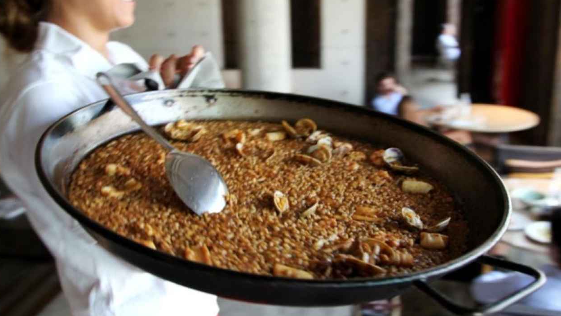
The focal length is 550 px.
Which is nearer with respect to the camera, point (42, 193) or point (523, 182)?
point (42, 193)

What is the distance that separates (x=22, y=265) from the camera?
9.60ft

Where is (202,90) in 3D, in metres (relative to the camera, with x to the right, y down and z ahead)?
(-0.16, -0.14, 1.13)

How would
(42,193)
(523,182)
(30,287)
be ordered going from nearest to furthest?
(42,193) → (30,287) → (523,182)

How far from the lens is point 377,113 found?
1.05 meters

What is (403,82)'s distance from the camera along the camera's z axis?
7.22 meters

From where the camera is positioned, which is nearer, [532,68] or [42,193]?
[42,193]

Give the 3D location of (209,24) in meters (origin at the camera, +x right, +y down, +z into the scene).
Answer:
(-0.83, -1.55, 6.43)

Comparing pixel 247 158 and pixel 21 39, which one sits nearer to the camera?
pixel 247 158

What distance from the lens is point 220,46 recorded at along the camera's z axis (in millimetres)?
6490

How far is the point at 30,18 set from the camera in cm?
115

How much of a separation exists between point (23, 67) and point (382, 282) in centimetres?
79

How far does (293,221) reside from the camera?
80 cm

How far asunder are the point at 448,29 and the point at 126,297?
6.62m

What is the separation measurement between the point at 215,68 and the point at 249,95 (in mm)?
144

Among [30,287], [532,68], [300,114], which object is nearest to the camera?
[300,114]

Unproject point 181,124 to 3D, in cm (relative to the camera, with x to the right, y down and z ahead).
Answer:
(-19, -6, 107)

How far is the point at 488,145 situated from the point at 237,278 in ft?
14.1

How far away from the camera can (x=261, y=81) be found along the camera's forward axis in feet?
12.8

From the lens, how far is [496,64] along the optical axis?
21.4ft

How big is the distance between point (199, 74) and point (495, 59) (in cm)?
607

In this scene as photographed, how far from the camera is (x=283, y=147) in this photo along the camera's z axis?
1.05 meters

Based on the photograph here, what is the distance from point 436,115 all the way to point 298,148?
3571 millimetres
